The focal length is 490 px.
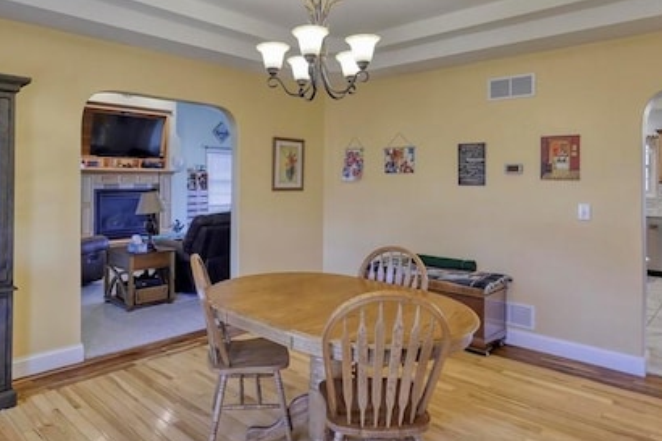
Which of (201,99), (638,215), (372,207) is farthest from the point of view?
(372,207)

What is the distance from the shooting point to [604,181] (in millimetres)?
3641

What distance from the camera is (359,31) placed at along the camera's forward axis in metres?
4.14

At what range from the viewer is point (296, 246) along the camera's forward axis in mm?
5111

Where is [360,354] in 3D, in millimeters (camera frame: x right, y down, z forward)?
(108, 489, 1811)

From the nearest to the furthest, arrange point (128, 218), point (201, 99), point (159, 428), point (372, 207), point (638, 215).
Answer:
point (159, 428)
point (638, 215)
point (201, 99)
point (372, 207)
point (128, 218)

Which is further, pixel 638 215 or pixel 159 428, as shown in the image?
pixel 638 215

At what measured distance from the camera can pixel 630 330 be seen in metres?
3.59

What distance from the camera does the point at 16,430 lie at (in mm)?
2634

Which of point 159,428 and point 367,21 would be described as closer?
point 159,428

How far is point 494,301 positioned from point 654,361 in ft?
4.15

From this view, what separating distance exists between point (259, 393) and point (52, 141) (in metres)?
2.25

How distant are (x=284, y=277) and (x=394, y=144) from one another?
2208 mm

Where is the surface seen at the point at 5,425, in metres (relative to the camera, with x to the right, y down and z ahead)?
(-1.78, 1.12, 2.68)

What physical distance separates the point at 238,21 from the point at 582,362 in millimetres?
3674

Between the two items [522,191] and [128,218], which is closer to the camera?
[522,191]

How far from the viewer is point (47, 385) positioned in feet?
10.6

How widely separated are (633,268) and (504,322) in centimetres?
104

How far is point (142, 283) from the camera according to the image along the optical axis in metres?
5.31

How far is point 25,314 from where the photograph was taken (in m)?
3.35

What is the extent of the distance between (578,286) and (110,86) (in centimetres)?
387

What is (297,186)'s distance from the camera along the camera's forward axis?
509 cm

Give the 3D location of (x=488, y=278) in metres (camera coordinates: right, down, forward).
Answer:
(1.26, 0.46, 3.96)
